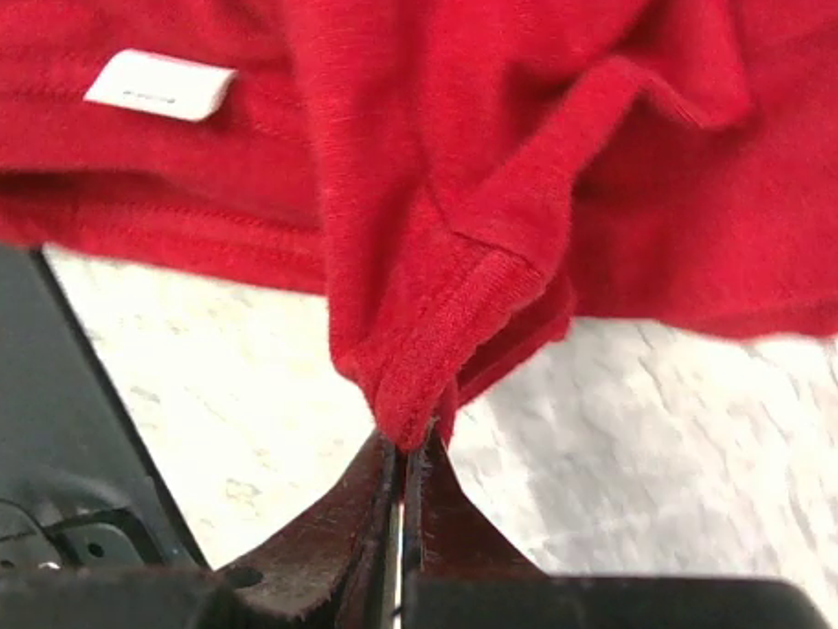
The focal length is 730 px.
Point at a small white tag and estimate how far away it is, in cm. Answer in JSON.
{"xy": [142, 81], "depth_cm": 16.9}
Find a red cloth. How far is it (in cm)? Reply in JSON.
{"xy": [493, 127], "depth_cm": 15.7}
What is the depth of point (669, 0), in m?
0.151
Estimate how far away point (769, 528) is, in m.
0.204
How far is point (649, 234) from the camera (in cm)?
16.9
